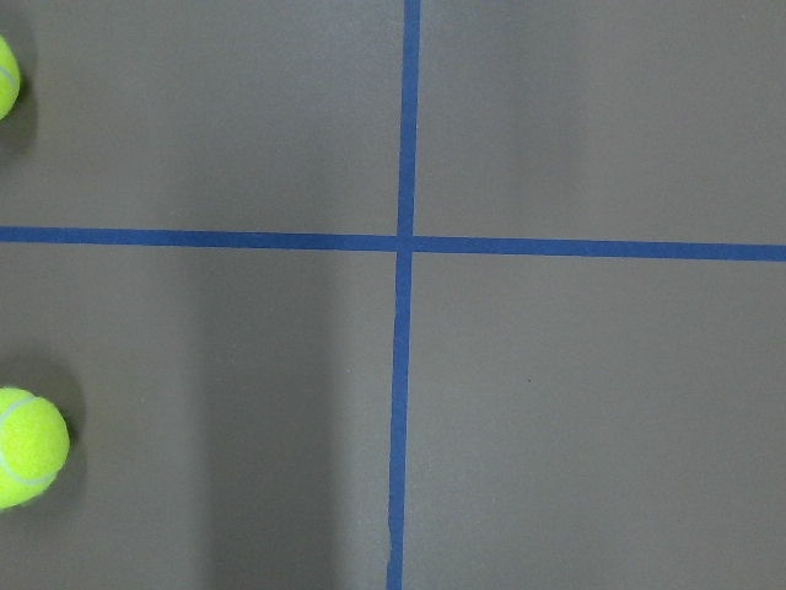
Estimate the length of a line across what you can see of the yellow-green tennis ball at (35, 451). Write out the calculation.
True size ≈ 5.7 cm
Endpoints: (35, 396), (35, 495)
Size in the image = 495 - 396 = 99 px
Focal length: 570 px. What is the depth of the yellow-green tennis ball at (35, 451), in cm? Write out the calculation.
Depth = focal length * true size / size in the image = 570 * 5.7 / 99 = 32.8 cm
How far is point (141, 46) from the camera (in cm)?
35.6
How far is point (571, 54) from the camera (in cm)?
34.9
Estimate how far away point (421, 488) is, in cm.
36.2
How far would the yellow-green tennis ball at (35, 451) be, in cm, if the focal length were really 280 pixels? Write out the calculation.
Depth = focal length * true size / size in the image = 280 * 5.7 / 99 = 16.1 cm
